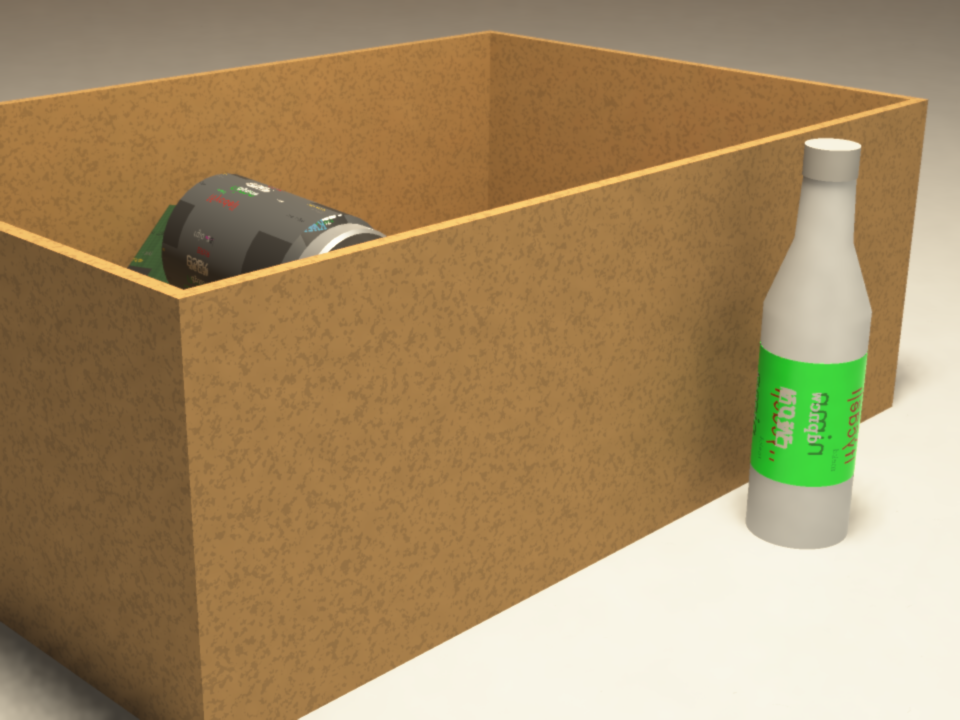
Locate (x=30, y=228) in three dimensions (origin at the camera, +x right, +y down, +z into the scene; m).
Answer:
(-0.293, -0.086, 0.990)

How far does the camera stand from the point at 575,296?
2.577ft

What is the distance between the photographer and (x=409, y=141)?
1.22 metres

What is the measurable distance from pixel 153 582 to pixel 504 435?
0.642 feet

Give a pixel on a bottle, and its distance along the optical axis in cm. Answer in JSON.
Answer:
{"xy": [812, 365], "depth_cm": 84.0}

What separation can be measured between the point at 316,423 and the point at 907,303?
772mm

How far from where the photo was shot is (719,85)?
1110mm

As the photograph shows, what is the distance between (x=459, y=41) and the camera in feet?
4.04

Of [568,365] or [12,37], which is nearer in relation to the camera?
[568,365]

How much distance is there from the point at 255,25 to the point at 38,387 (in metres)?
2.14

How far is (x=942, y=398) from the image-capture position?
1.10m

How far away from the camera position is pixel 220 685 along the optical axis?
2.204 ft

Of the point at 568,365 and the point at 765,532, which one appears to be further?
the point at 765,532

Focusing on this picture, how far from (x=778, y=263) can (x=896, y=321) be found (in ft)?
0.57

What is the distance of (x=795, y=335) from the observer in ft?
2.75

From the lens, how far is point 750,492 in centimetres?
89.6

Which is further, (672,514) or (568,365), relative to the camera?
(672,514)

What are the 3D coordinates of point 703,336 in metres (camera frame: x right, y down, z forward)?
(0.130, -0.014, 0.883)
